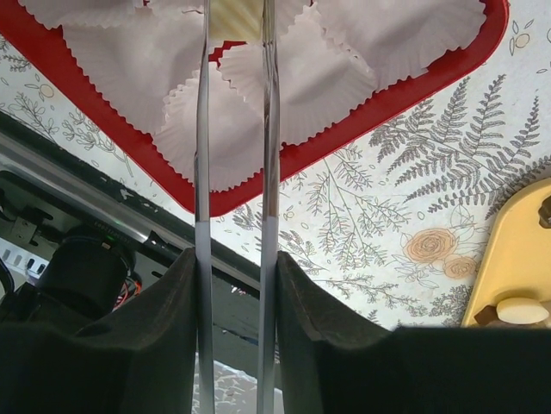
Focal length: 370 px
Please indicate whether the yellow tray near 541,266 is to the left or right of the robot's gripper in the image. Right
Does pushing the gripper 0.1 metres ahead make its fingertips overshoot the yellow tray near 541,266? Return a boolean. True
